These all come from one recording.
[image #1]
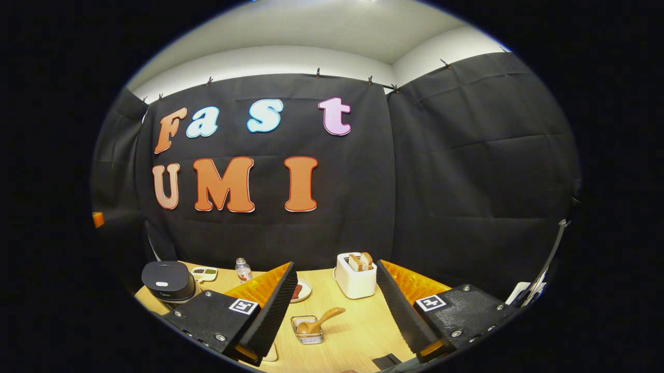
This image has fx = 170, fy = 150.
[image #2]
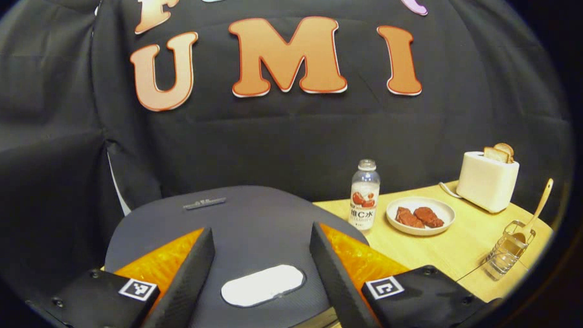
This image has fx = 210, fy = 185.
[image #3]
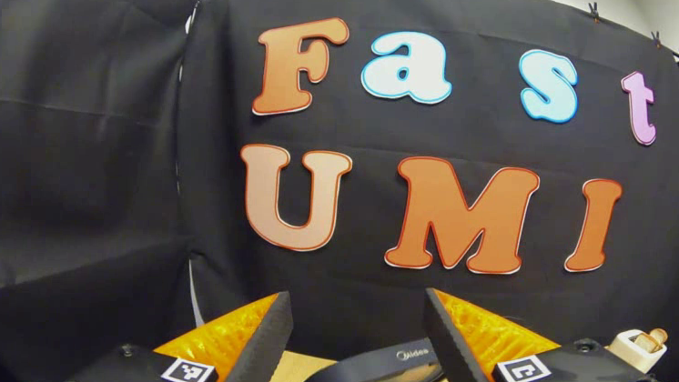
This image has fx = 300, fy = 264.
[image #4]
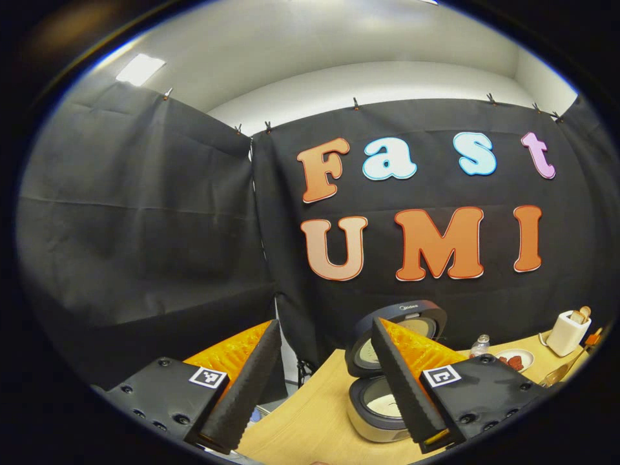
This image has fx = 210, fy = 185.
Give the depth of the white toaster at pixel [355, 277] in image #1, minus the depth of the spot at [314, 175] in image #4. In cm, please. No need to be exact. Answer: -49
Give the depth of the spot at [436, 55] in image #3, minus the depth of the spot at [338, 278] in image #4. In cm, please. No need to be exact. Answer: -24
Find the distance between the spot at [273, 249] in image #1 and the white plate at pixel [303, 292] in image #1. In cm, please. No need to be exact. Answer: 30
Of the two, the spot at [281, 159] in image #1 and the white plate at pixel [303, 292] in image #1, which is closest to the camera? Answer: white plate at pixel [303, 292] in image #1
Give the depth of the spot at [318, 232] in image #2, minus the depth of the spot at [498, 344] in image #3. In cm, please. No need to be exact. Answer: 5
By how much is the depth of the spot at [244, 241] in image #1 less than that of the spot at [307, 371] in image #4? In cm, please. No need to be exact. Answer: 38
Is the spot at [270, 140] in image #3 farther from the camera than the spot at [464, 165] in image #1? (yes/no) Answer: Yes
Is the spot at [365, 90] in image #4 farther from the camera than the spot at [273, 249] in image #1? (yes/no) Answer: Yes
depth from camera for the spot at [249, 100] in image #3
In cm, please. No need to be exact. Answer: 77
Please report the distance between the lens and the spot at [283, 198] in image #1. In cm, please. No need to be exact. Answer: 74
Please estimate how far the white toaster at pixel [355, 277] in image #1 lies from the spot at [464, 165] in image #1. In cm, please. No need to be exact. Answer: 64
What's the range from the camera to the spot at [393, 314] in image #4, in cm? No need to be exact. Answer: 31
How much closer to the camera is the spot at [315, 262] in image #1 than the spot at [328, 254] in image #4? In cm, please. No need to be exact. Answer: 14
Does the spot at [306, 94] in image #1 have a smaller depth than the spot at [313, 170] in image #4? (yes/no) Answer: Yes
